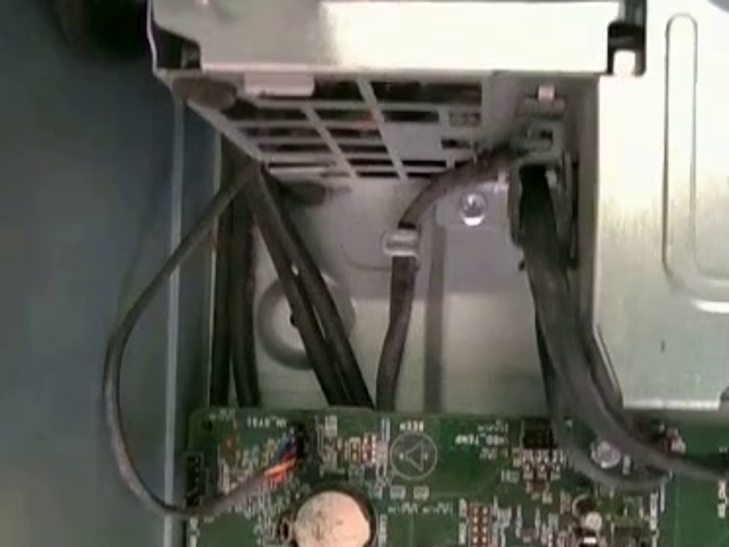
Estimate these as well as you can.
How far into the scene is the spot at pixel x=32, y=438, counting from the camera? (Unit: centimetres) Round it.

Depth: 14 centimetres.

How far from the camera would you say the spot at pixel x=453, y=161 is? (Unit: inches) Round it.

The spot at pixel x=453, y=161 sits about 8 inches away.

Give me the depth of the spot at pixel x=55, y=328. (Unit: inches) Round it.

Looks like 6 inches.

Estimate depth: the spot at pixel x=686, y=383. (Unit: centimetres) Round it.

The camera is 12 centimetres from the spot at pixel x=686, y=383.

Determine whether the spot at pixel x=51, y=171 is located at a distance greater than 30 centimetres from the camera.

No.

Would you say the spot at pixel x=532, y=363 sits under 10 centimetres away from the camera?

No.

